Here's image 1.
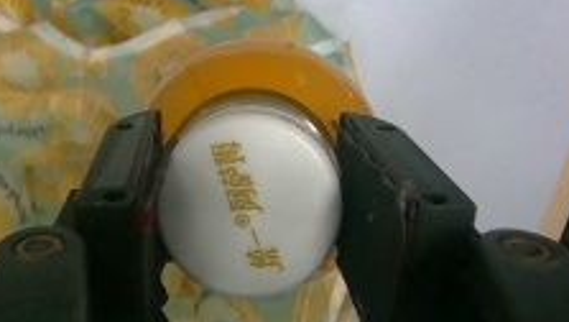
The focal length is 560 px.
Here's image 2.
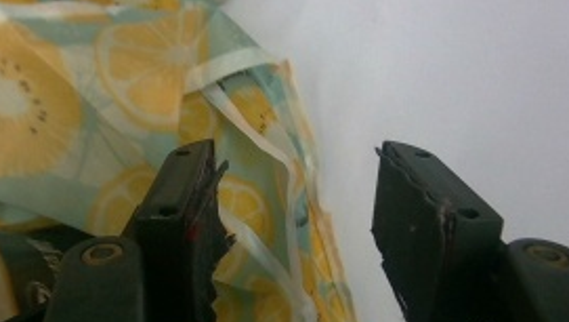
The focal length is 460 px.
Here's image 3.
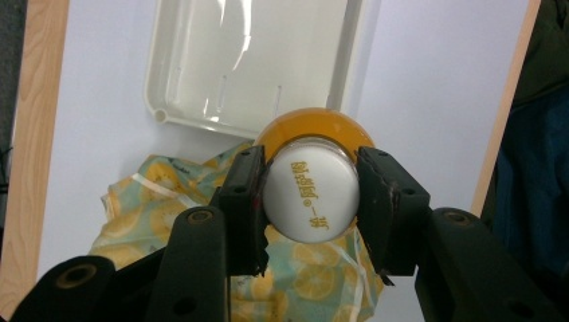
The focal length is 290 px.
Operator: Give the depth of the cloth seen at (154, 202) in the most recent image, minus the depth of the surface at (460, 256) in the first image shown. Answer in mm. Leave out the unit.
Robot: 188
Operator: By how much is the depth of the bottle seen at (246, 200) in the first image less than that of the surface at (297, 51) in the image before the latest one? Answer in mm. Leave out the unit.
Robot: 106
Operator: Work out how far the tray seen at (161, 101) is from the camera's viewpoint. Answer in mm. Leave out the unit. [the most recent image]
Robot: 328
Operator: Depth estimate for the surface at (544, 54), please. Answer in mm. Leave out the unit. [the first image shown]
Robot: 333
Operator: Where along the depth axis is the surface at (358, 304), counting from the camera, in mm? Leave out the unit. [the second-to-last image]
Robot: 195
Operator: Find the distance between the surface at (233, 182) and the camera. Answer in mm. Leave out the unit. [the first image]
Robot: 94
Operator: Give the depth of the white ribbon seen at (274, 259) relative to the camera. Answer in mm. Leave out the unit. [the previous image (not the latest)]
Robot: 155
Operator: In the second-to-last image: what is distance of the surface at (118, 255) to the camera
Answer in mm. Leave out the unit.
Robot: 69
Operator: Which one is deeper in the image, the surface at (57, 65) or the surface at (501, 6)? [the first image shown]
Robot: surface at (501, 6)
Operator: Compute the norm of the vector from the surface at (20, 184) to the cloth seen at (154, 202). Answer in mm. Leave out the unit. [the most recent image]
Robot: 271
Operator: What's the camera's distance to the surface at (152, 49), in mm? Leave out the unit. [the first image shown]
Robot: 256
